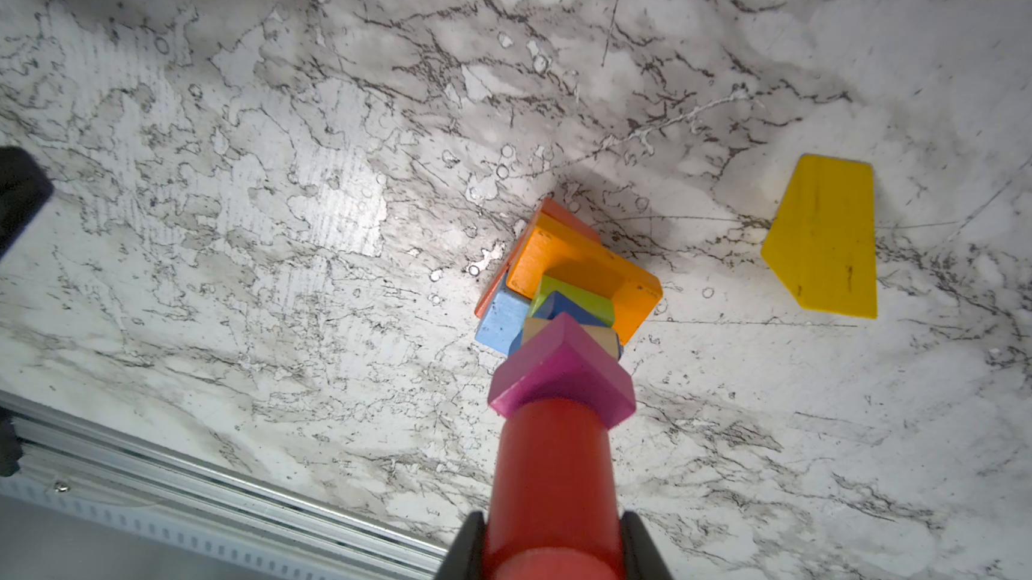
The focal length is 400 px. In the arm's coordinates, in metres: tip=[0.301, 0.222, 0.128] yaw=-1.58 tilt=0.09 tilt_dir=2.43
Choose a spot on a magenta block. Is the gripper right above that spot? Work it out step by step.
Magenta block: pixel (561, 365)
Where the gripper would land: (565, 286)
Error right in the picture ≈ 0.002 m
Error up in the picture ≈ 0.027 m (measured in the arm's xy plane; from this camera angle, the point appears below the landing spot)
Picture right, in the arm's axes = (cos(yaw), sin(yaw)) = (cos(-1.58), sin(-1.58)) = (-0.009, -1.000)
Picture up, in the arm's axes = (-sin(yaw), cos(yaw)) = (1.000, -0.009)
Move = error right × picture right + error up × picture up = 0.002 × (-0.009, -1.000) + 0.027 × (1.000, -0.009) = (0.027, -0.002) m
Target = tip + move = (0.301, 0.222) + (0.027, -0.002) = (0.328, 0.220) m
Length of the move = √(0.027² + (-0.002)²) = 0.027 m
Lined up (within 0.02 m)? 0.027 ≥ 0.02, so no
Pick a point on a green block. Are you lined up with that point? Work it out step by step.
Green block: pixel (597, 305)
Where the gripper would land: (565, 286)
Error right in the picture ≈ 0.014 m
Error up in the picture ≈ 0.013 m (measured in the arm's xy plane; from this camera angle, the point appears below the landing spot)
Picture right, in the arm's axes = (cos(yaw), sin(yaw)) = (cos(-1.58), sin(-1.58)) = (-0.009, -1.000)
Picture up, in the arm's axes = (-sin(yaw), cos(yaw)) = (1.000, -0.009)
Move = error right × picture right + error up × picture up = 0.014 × (-0.009, -1.000) + 0.013 × (1.000, -0.009) = (0.013, -0.014) m
Target = tip + move = (0.301, 0.222) + (0.013, -0.014) = (0.314, 0.208) m
Length of the move = √(0.013² + (-0.014)²) = 0.019 m
Lined up (within 0.02 m)? 0.019 < 0.02, so yes
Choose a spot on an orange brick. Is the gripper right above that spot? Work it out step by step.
Orange brick: pixel (557, 253)
Where the gripper would land: (565, 286)
Error right in the picture ≈ -0.002 m
Error up in the picture ≈ 0.029 m
Picture right, in the arm's axes = (cos(yaw), sin(yaw)) = (cos(-1.58), sin(-1.58)) = (-0.009, -1.000)
Picture up, in the arm's axes = (-sin(yaw), cos(yaw)) = (1.000, -0.009)
Move = error right × picture right + error up × picture up = -0.002 × (-0.009, -1.000) + 0.029 × (1.000, -0.009) = (0.029, 0.002) m
Target = tip + move = (0.301, 0.222) + (0.029, 0.002) = (0.330, 0.224) m
Length of the move = √(0.029² + 0.002²) = 0.029 m
Lined up (within 0.02 m)? 0.029 ≥ 0.02, so no
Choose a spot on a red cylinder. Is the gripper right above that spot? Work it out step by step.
Red cylinder: pixel (554, 555)
Where the gripper would land: (565, 286)
Error right in the picture ≈ 0.002 m
Error up in the picture ≈ 0.019 m (measured in the arm's xy plane; from this camera angle, the point appears below the landing spot)
Picture right, in the arm's axes = (cos(yaw), sin(yaw)) = (cos(-1.58), sin(-1.58)) = (-0.009, -1.000)
Picture up, in the arm's axes = (-sin(yaw), cos(yaw)) = (1.000, -0.009)
Move = error right × picture right + error up × picture up = 0.002 × (-0.009, -1.000) + 0.019 × (1.000, -0.009) = (0.019, -0.002) m
Target = tip + move = (0.301, 0.222) + (0.019, -0.002) = (0.320, 0.220) m
Length of the move = √(0.019² + (-0.002)²) = 0.019 m
Lined up (within 0.02 m)? 0.019 < 0.02, so yes
